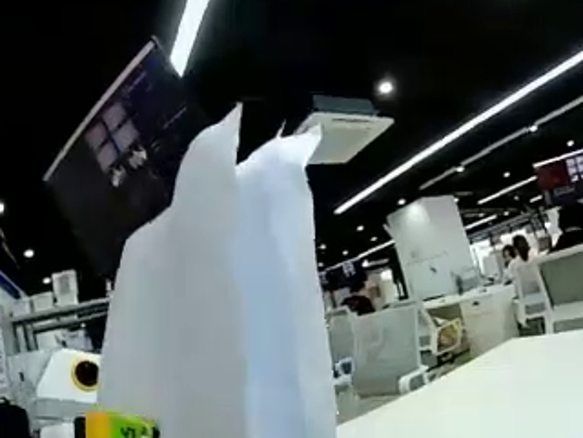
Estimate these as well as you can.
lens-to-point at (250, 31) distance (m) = 2.6
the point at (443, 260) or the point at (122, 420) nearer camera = point at (122, 420)
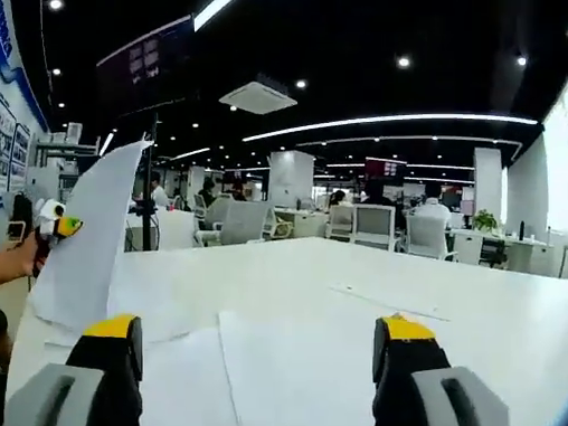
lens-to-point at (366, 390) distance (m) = 0.2
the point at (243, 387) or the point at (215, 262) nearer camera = point at (243, 387)
